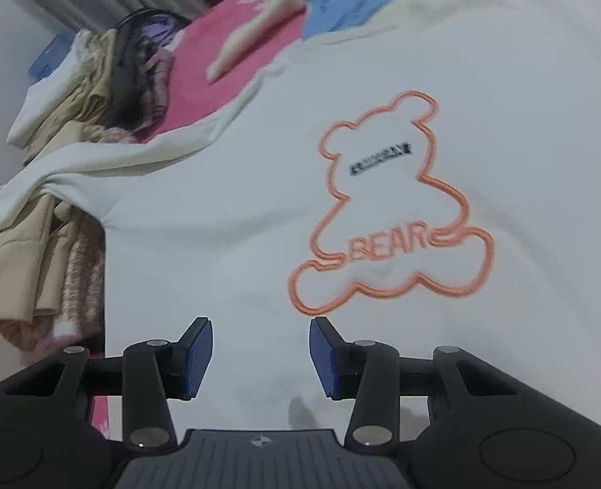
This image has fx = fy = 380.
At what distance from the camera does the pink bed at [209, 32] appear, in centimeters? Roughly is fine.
around 64 centimeters
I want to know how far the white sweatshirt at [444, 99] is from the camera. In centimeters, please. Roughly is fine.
around 27 centimeters
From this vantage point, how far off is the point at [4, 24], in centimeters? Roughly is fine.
around 109 centimeters
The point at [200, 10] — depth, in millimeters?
around 1398 millimeters
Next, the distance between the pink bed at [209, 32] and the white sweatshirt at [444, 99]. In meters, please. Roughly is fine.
around 0.55 meters
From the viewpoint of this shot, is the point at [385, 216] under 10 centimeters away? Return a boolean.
false
